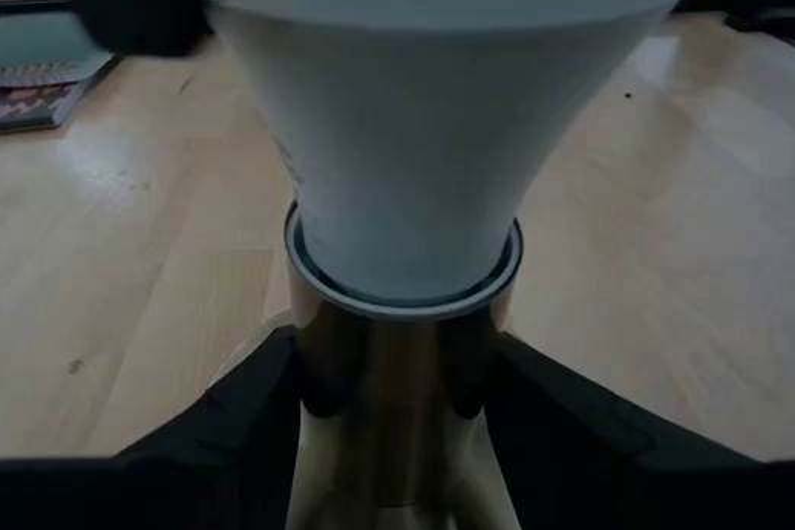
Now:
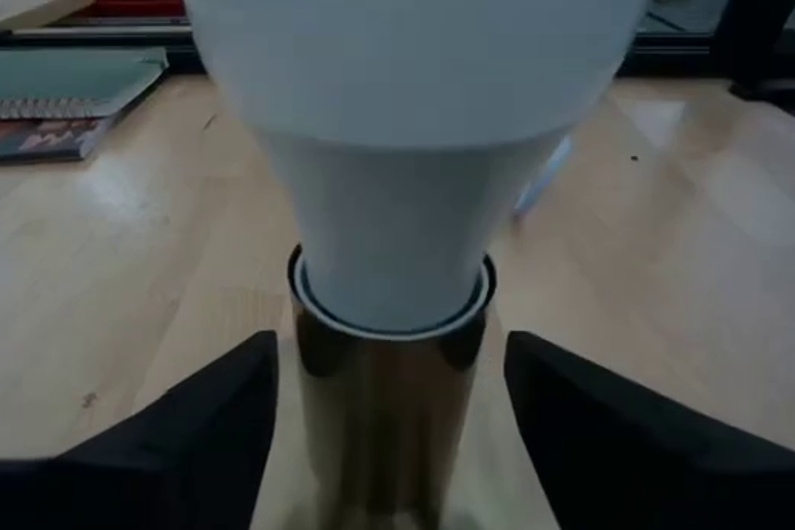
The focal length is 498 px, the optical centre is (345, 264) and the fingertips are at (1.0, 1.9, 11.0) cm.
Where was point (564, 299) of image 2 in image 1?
[564, 239]
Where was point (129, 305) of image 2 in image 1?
[112, 272]
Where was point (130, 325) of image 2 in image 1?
[114, 292]
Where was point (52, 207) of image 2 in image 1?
[27, 178]
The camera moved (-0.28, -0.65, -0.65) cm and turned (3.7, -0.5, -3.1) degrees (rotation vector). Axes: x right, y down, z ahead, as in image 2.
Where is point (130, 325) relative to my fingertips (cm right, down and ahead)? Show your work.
In image 1: (114, 292)
Lens distortion: small
Corrected for the turn = (114, 292) rotated by (-3.7, 0.5, 3.1) degrees = (116, 312)
Disparity in x = 116 - 130 = -14 px
Pixels from centre = 116 - 345 = -229 px
Depth = (focal length × move right - pixels from centre × move ahead) / disparity = (498 × (-0.28) - (-229) × (-0.65)) / (-14) = (-139.44 - 148.85) / (-14) = -288.29 / (-14) = 20.6 cm
Right of the camera = (x - centre x) × depth / focal length = (130 - 345) × 20.6 / 498 = -8.9 cm
Down from the camera = (y - centre y) × depth / focal length = (325 - 264) × 20.6 / 498 = 2.5 cm
Offset = (right, down, depth) - fingertips = (-8.9, 2.5, 20.6) - (1.0, 1.9, 11.0) = (-9.9, 0.6, 9.6) cm
Is that point where the fingertips would close? no
